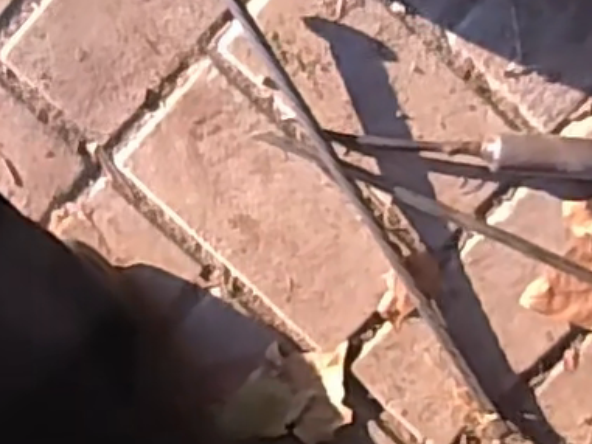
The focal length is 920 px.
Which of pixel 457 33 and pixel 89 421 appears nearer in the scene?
pixel 89 421

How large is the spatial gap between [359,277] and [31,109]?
0.770 feet

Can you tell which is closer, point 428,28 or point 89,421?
point 89,421

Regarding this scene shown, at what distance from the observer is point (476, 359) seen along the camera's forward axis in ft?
1.978

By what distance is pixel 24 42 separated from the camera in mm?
578

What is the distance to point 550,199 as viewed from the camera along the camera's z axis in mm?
581

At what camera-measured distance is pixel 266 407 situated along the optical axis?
0.604 meters

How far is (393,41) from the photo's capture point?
57.1 cm

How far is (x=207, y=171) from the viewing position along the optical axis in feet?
1.930

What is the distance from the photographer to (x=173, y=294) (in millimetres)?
598

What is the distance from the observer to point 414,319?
0.598 m

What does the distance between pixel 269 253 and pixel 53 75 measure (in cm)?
17.7

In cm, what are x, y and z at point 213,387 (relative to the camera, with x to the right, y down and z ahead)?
(-5.4, 10.8, 60.0)

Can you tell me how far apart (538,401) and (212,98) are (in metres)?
0.289

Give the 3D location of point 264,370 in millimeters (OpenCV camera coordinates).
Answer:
(-20, 97, 599)

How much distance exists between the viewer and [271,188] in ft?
1.926

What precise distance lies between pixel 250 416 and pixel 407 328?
0.118 m

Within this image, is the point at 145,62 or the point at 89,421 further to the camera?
the point at 145,62

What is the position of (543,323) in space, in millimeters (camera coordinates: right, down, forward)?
(159, 66, 598)

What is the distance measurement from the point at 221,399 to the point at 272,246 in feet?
0.349

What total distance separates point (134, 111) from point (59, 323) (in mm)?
293
